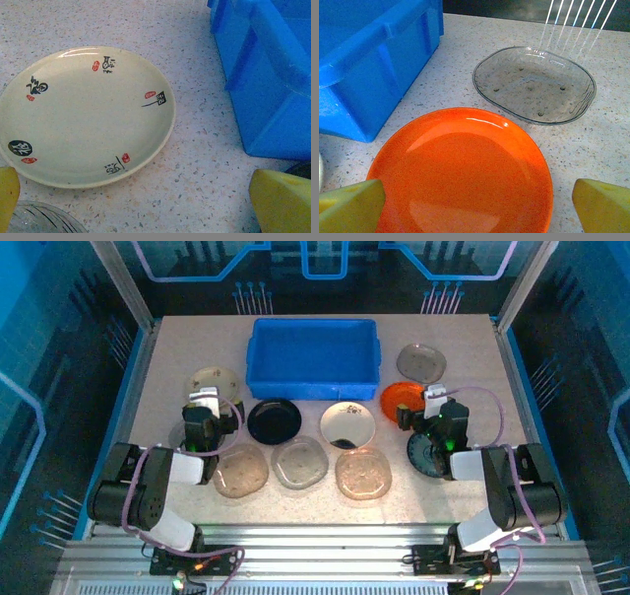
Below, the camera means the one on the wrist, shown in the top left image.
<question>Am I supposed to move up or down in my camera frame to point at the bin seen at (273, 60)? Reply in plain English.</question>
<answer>It's up.</answer>
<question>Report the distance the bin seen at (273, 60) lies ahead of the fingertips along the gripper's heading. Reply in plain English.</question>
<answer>5.1 cm ahead.</answer>
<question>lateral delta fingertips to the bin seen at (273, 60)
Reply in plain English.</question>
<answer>I'd say 7.4 cm right.</answer>
